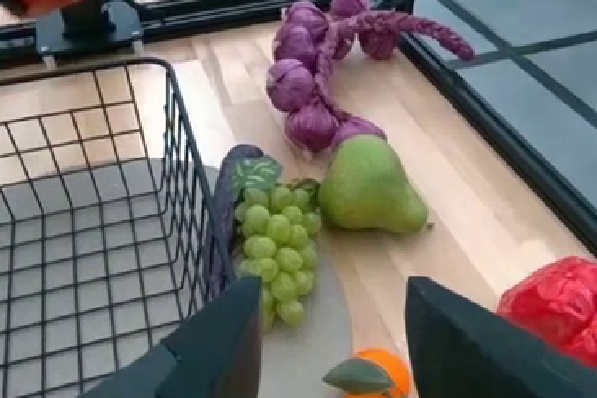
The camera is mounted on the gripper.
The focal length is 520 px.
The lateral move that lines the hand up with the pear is six centimetres right.
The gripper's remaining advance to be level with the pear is thirty centimetres.
